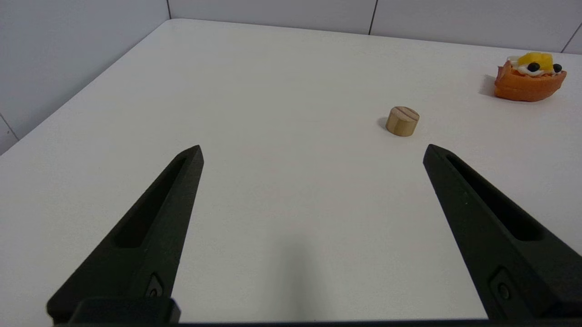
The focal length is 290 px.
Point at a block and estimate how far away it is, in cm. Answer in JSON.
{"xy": [402, 121], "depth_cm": 31.7}
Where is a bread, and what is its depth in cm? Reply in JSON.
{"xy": [528, 80], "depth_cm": 39.1}
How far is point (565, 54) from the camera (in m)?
0.60
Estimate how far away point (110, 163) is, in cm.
26.0
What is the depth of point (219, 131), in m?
0.31
